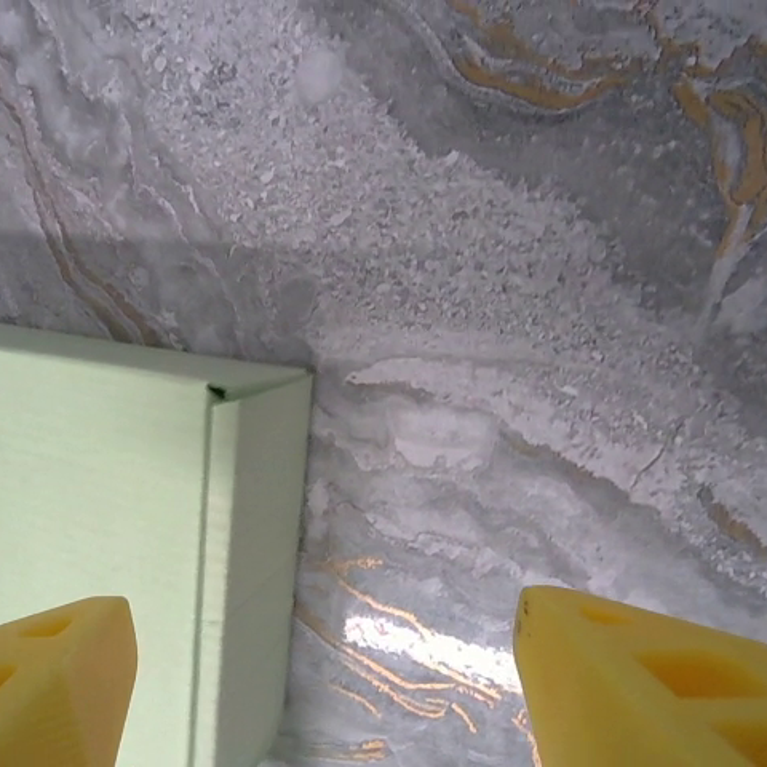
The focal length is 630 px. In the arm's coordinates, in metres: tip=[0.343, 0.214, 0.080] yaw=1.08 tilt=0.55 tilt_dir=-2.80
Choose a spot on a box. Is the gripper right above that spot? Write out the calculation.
Box: at (11, 480)
Spot straight below the gripper: (433, 507)
Offset right in the image ≈ -0.094 m
Offset up in the image ≈ 0.009 m
Image right, in the arm's axes = (cos(yaw), sin(yaw)) = (cos(1.08), sin(1.08)) = (0.471, 0.882)
Image up, in the arm's axes = (-sin(yaw), cos(yaw)) = (-0.882, 0.471)
Move = offset right · image right + offset up · image up = -0.094 · (0.471, 0.882) + 0.009 · (-0.882, 0.471) = (-0.052, -0.079) m
New position = tip + move = (0.343, 0.214) + (-0.052, -0.079) = (0.291, 0.135) m
Length of the move = √((-0.052)² + (-0.079)²) = 0.095 m
Lined up (within 0.02 m)? 0.095 ≥ 0.02, so no
